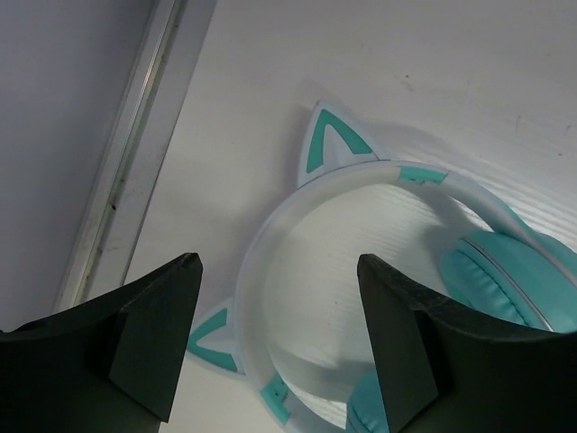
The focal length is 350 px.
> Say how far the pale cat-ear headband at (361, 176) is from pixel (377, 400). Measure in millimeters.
roughly 132 mm
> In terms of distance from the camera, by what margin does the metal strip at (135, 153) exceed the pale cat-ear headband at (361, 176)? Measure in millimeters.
roughly 41 mm
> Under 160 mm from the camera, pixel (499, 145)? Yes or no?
no
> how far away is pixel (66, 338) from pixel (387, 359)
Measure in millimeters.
roughly 87 mm
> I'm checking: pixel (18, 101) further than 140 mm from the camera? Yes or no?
yes
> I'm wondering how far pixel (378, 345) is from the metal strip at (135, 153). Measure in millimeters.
roughly 202 mm
